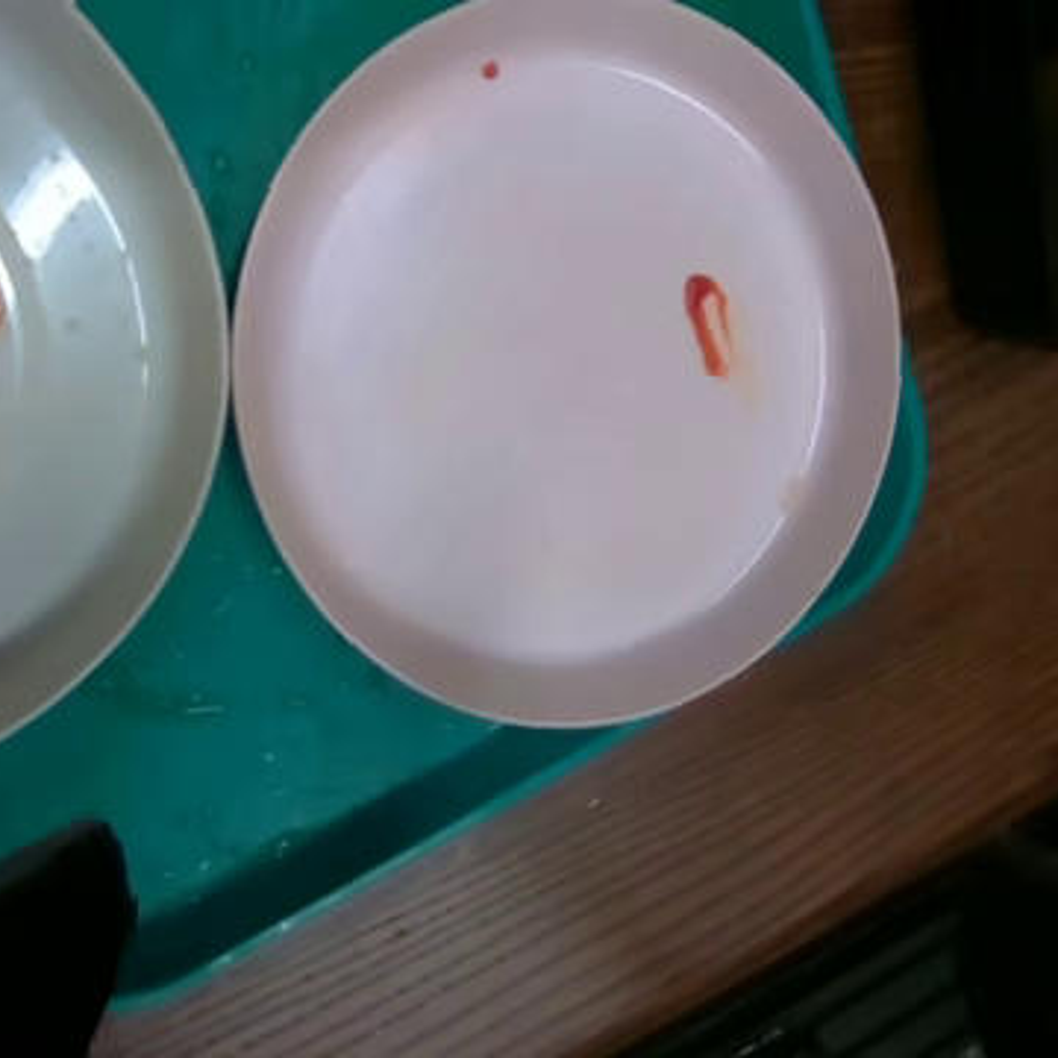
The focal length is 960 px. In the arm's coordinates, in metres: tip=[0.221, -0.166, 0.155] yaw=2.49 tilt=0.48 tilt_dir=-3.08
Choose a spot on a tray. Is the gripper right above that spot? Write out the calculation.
Tray: pixel (268, 765)
Spot straight below the gripper: (320, 585)
Gap right in the image ≈ -0.013 m
Gap up in the image ≈ -0.051 m
Image right, in the arm's axes = (cos(yaw), sin(yaw)) = (cos(2.49), sin(2.49)) = (-0.795, 0.606)
Image up, in the arm's axes = (-sin(yaw), cos(yaw)) = (-0.606, -0.795)
Move = gap right × image right + gap up × image up = -0.013 × (-0.795, 0.606) + (-0.051) × (-0.606, -0.795) = (0.041, 0.033) m
Target = tip + move = (0.221, -0.166) + (0.041, 0.033) = (0.262, -0.133) m
Distance to move = √(0.041² + 0.033²) = 0.053 m
Lined up (within 0.02 m)? 0.053 ≥ 0.02, so no
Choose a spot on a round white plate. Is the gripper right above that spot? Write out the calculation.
Round white plate: pixel (562, 512)
Spot straight below the gripper: (320, 585)
Gap right in the image ≈ 0.068 m
Gap up in the image ≈ 0.013 m
Image right, in the arm's axes = (cos(yaw), sin(yaw)) = (cos(2.49), sin(2.49)) = (-0.795, 0.606)
Image up, in the arm's axes = (-sin(yaw), cos(yaw)) = (-0.606, -0.795)
Move = gap right × image right + gap up × image up = 0.068 × (-0.795, 0.606) + 0.013 × (-0.606, -0.795) = (-0.062, 0.031) m
Target = tip + move = (0.221, -0.166) + (-0.062, 0.031) = (0.159, -0.135) m
Distance to move = √((-0.062)² + 0.031²) = 0.069 m
Lined up (within 0.02 m)? 0.069 ≥ 0.02, so no
